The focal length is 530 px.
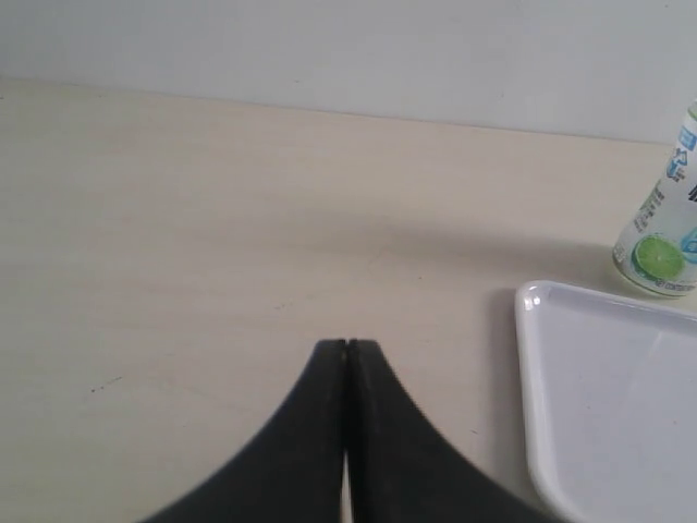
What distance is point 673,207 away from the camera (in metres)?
0.398

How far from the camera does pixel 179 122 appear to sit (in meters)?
0.591

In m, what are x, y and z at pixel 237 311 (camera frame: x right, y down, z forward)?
(-0.075, 0.051, 0.369)

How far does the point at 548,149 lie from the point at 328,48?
28.0 cm

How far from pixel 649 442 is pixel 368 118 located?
456mm

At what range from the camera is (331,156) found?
0.565 m

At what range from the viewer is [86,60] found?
0.613 m

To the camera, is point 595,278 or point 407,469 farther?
point 595,278

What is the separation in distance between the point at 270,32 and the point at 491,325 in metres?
0.402

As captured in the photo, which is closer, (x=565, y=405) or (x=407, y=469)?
(x=407, y=469)

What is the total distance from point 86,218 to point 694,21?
63.7cm

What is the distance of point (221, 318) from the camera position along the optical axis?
1.186 feet

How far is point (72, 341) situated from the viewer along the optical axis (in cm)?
33.4

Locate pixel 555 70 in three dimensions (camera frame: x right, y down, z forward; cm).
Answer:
(24.0, -19.2, 62.0)

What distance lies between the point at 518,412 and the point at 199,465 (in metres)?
0.186

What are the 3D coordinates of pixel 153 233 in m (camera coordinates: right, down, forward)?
(-0.154, -0.003, 0.427)

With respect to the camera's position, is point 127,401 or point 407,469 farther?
point 127,401

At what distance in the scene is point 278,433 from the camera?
3.09 inches

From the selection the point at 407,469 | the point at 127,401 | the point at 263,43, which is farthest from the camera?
the point at 263,43

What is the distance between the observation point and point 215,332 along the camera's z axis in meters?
0.350

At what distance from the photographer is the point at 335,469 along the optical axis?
72mm

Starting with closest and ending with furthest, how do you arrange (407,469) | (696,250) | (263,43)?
(407,469)
(696,250)
(263,43)

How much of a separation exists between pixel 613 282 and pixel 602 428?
6.09 inches
